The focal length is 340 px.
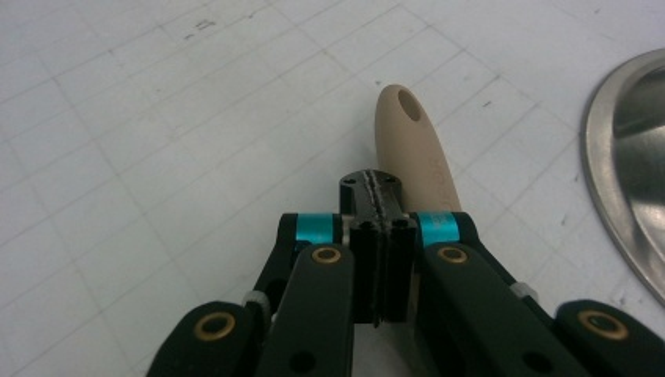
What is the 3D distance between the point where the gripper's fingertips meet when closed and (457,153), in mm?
44

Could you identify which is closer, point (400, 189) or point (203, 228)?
point (400, 189)

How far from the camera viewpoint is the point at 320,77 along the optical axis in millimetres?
141

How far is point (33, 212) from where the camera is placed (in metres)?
0.113

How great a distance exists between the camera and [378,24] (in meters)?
0.156

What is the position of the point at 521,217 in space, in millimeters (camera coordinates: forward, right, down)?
(115, 64, 10)

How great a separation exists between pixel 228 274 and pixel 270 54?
3.69 inches

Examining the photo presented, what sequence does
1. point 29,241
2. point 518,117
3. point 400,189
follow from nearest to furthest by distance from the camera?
point 400,189
point 29,241
point 518,117

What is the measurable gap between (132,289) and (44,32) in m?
0.128

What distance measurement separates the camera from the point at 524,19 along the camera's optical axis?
6.32 inches

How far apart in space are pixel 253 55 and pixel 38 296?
0.370ft

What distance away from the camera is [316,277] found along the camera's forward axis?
60 millimetres

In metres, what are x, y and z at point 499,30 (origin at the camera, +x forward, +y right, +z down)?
(0.156, 0.077, -0.073)

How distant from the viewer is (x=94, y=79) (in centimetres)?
13.8

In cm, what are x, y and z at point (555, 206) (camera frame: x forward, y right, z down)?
(11.8, 7.8, 0.6)

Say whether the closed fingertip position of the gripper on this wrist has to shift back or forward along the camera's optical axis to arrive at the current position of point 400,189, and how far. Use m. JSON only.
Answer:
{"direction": "back", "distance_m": 0.027}

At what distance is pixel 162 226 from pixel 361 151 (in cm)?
7.3

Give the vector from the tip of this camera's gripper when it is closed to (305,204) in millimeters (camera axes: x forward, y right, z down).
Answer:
(3, -18, -1)

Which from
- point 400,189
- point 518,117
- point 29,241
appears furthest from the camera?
point 518,117

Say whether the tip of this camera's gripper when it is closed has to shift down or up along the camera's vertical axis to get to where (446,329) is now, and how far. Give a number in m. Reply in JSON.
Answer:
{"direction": "down", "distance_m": 0.018}

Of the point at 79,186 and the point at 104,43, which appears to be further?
the point at 104,43

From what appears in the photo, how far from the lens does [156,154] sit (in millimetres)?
123

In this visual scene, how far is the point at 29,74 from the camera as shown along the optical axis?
0.138 m

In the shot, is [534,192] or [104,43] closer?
[534,192]

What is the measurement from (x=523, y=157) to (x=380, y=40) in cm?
7.8

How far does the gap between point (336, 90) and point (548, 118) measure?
0.278 ft

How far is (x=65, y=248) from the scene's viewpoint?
0.108 m
